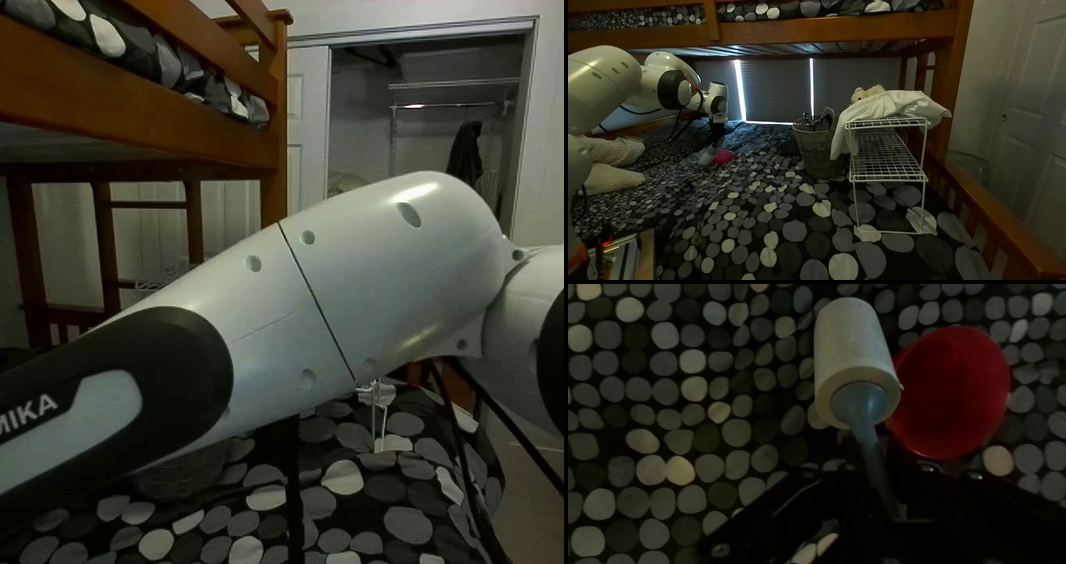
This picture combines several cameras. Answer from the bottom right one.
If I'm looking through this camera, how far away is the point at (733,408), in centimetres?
That's 27.6 centimetres.

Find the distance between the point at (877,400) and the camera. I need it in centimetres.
It's roughly 16.6 centimetres from the lens.

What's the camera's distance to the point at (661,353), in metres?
0.260 metres, roughly.

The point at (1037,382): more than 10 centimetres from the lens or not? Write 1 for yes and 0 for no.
1

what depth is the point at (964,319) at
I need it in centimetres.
Somewhere near 29.0 centimetres.

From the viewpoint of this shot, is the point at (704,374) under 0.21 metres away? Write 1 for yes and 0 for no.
0

